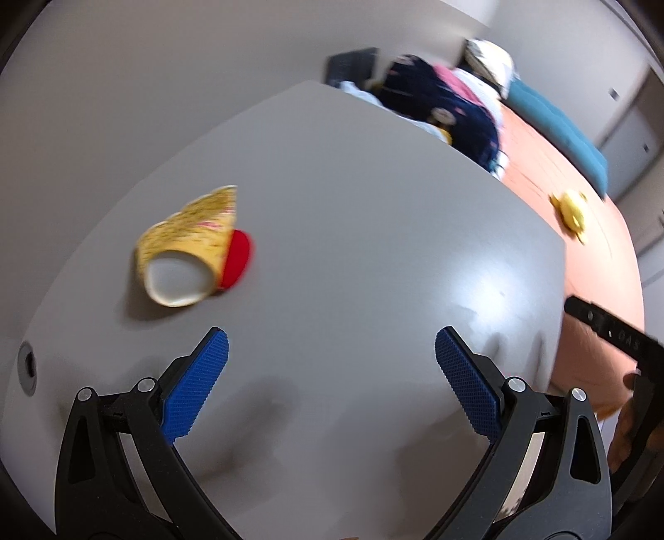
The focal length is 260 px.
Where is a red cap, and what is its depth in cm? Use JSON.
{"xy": [237, 260], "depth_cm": 18.3}
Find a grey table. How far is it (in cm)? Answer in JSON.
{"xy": [353, 229], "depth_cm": 22.8}
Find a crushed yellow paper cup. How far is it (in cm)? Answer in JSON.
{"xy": [189, 245], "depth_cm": 14.4}
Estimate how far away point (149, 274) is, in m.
0.137
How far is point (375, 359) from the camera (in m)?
0.181
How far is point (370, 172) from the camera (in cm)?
26.5
